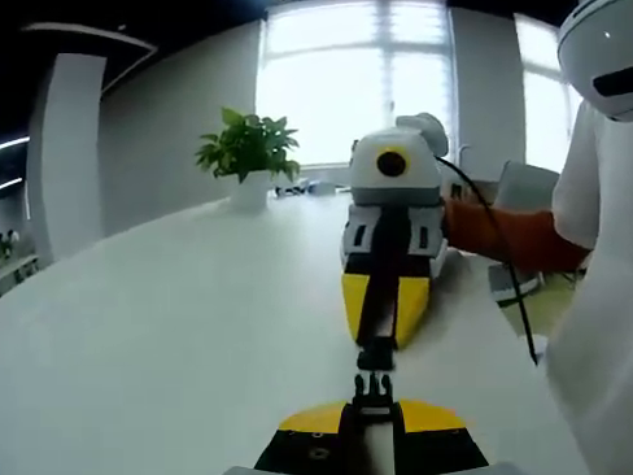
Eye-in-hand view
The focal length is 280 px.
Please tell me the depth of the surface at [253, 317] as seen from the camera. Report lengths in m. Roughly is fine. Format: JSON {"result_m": 0.20}
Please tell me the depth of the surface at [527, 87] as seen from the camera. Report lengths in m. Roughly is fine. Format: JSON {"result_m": 1.66}
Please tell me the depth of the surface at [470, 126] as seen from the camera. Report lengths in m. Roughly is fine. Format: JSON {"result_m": 1.89}
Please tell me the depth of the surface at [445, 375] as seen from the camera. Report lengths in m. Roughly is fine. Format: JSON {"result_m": 0.13}
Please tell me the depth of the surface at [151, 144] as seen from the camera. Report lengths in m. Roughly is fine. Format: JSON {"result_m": 2.75}
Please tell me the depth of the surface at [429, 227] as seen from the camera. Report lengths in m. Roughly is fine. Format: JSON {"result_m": 0.20}
